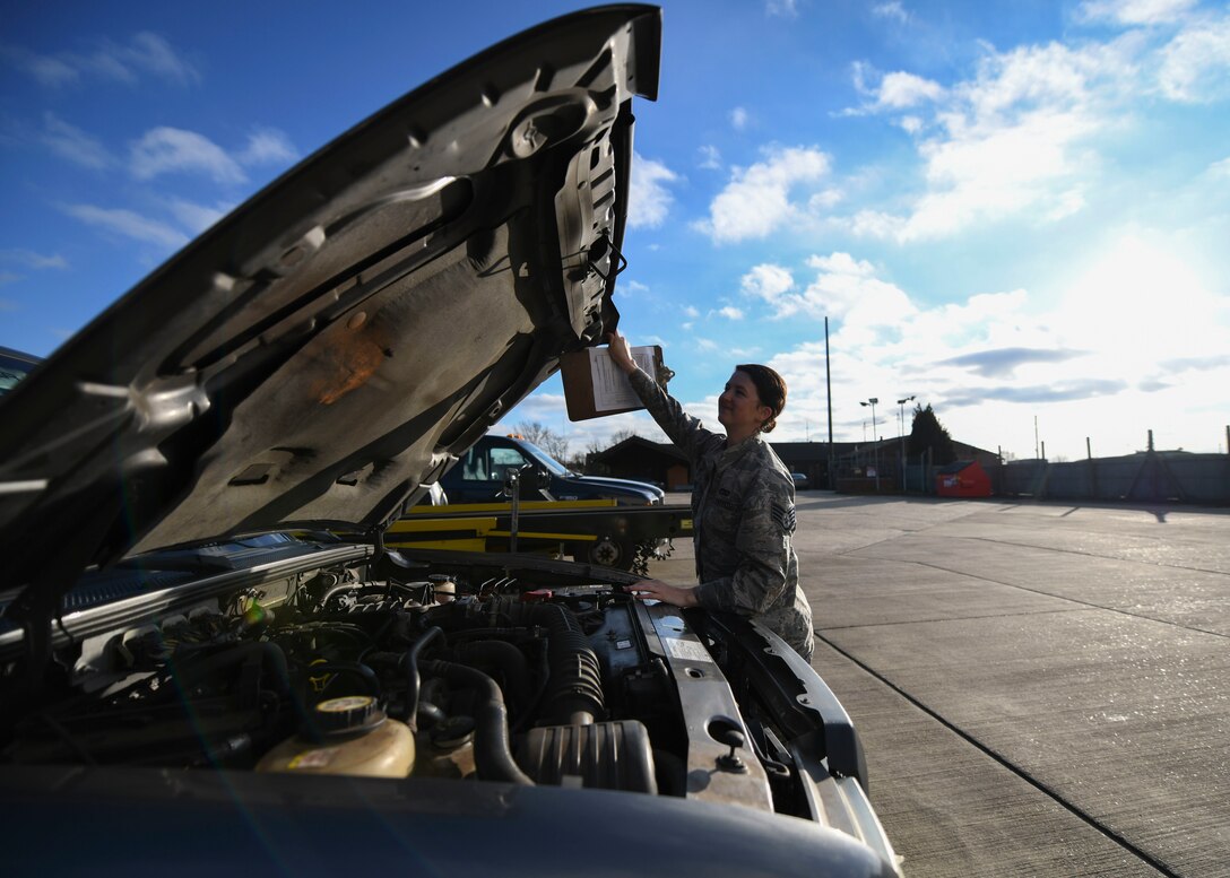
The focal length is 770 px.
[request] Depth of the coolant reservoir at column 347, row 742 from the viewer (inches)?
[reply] Roughly 47.7 in from the viewpoint.
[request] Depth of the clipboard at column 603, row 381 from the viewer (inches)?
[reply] Roughly 89.2 in from the viewpoint.
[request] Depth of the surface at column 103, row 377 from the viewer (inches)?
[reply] Roughly 40.6 in from the viewpoint.
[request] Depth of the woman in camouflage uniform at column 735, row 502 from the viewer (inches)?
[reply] Roughly 84.3 in from the viewpoint.
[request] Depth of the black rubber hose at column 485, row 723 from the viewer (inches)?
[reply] Roughly 50.4 in from the viewpoint.
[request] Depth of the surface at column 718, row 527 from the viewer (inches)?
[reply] Roughly 86.6 in from the viewpoint.
